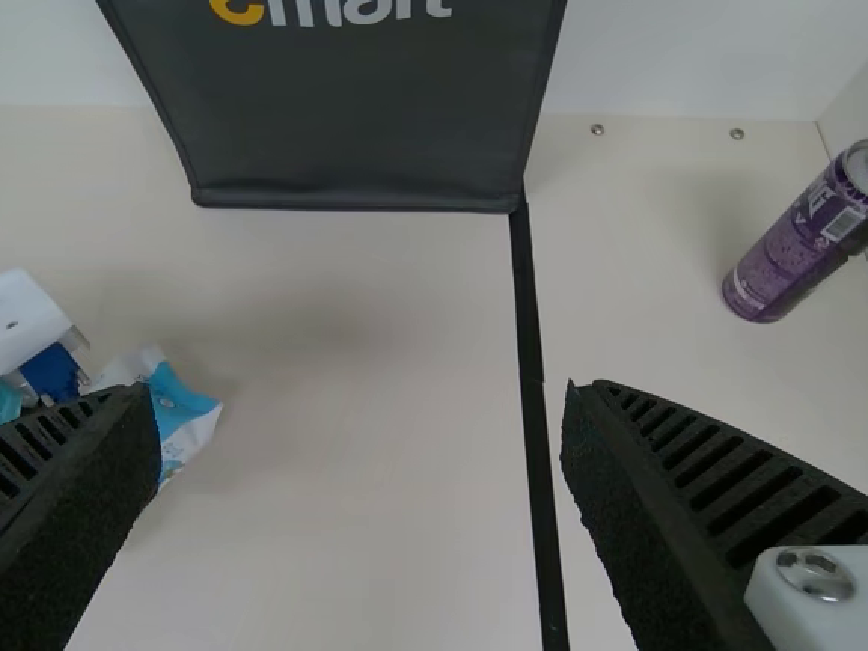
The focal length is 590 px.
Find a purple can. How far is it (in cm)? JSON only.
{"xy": [835, 219], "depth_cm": 38.5}
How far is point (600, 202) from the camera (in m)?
0.550
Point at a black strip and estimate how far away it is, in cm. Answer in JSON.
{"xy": [525, 278], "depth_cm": 51.2}
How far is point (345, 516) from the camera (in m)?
0.424
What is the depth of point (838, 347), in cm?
49.0
